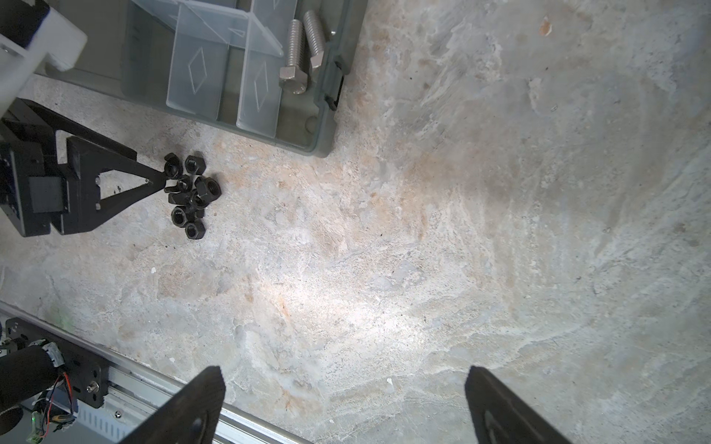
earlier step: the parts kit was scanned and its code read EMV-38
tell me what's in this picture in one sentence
a mottled grey stone-look surface with a small pile of black nuts, a divided plastic box with two silver bolts in it, and some robot gripper parts around the edges.
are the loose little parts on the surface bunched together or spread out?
they're bunched together in a small pile.
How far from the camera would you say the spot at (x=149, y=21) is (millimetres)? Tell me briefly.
I'd say 232 mm.
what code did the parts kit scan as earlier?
EMV-38
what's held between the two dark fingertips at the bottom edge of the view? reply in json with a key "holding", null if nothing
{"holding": null}
